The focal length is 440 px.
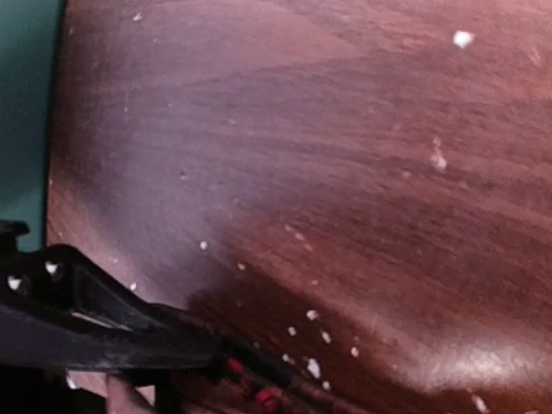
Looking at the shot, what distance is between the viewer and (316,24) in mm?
108

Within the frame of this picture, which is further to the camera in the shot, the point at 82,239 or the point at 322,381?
the point at 82,239

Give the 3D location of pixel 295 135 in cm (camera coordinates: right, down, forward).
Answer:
(0.5, -1.9, 11.6)

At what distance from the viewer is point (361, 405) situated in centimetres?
10.3

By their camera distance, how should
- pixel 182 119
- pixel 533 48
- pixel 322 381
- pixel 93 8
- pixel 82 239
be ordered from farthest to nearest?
pixel 82 239 → pixel 93 8 → pixel 182 119 → pixel 322 381 → pixel 533 48

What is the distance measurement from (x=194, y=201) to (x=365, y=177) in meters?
0.076

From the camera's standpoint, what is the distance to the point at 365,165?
0.328 ft

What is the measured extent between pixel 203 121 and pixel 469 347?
4.38 inches

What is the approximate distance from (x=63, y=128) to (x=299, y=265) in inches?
9.72

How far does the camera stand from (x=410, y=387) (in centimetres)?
9.2

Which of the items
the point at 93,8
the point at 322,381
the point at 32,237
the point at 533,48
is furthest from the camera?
the point at 32,237

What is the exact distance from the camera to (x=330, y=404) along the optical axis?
111 mm

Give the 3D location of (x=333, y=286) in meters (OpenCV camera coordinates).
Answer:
(0.015, 0.020, 0.109)

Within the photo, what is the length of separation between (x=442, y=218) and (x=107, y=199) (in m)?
0.187

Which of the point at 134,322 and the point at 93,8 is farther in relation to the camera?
the point at 93,8

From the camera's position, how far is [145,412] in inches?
4.04

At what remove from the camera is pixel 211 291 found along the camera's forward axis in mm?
153

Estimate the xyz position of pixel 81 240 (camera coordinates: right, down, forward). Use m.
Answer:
(-0.128, 0.021, 0.268)

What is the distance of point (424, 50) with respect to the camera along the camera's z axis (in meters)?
0.086

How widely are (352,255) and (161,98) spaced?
0.111m

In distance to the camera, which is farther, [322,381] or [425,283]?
[322,381]

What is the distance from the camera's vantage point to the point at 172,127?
0.167m

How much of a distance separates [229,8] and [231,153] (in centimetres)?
4.9
